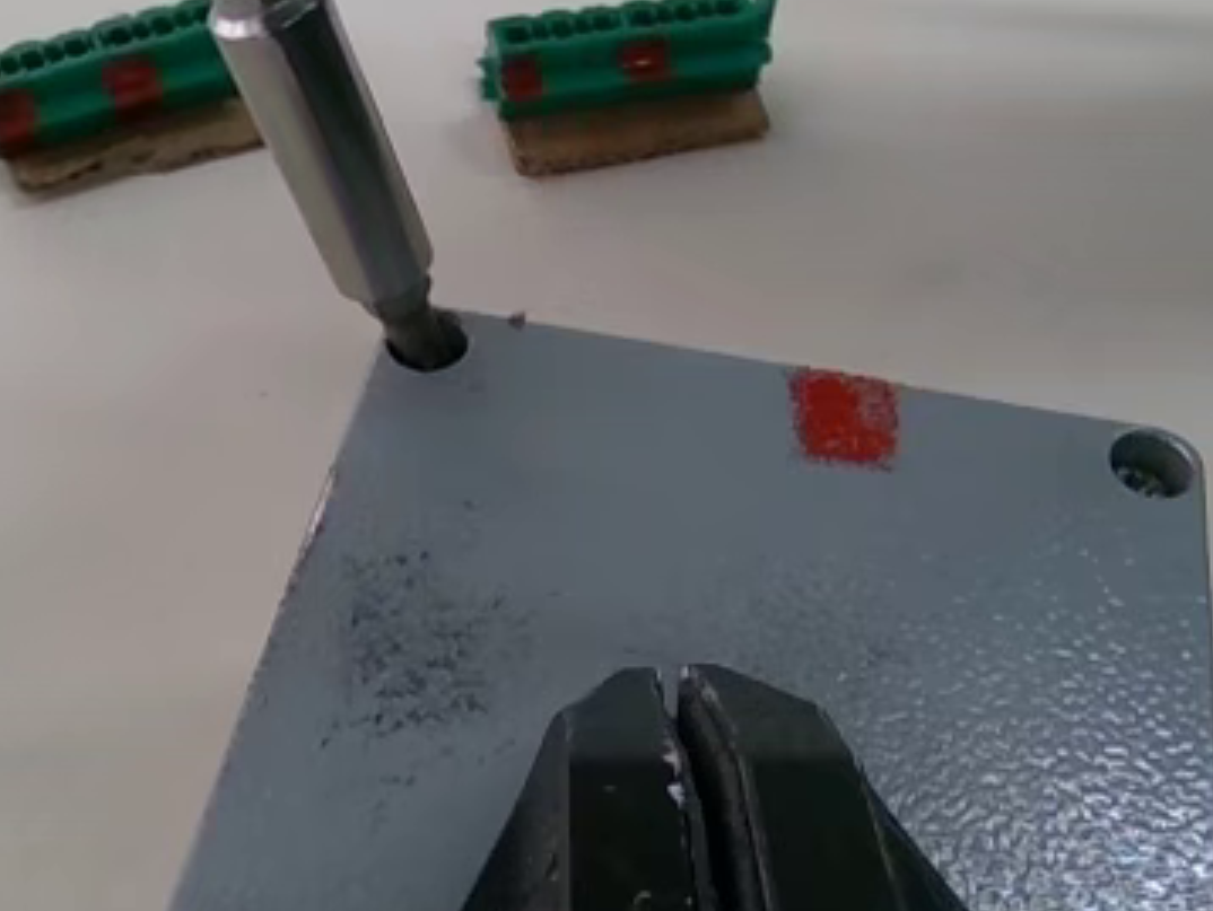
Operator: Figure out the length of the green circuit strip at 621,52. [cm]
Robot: 4.5 cm
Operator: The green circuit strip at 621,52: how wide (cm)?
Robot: 1.4 cm
